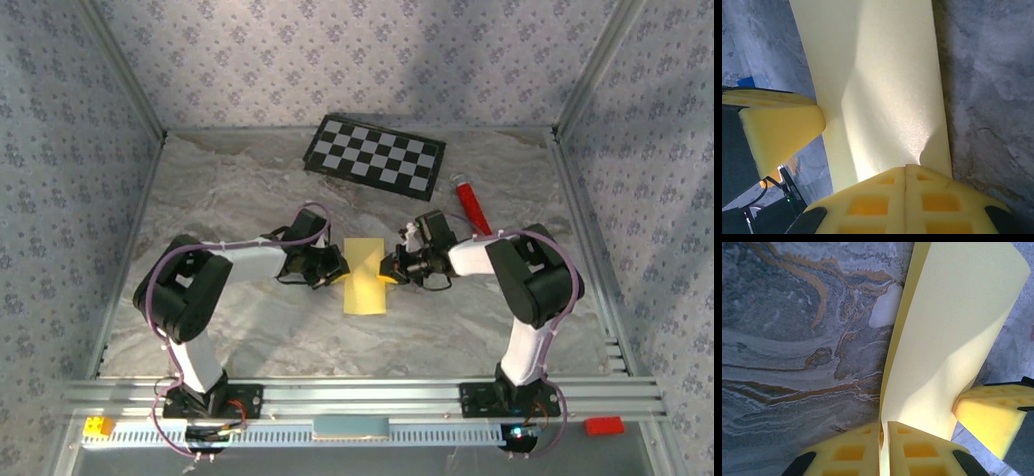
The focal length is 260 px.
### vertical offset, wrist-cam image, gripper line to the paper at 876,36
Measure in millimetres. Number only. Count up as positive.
+49

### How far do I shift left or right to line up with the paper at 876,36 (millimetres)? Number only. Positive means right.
-10

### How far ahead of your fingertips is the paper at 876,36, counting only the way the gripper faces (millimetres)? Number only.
14

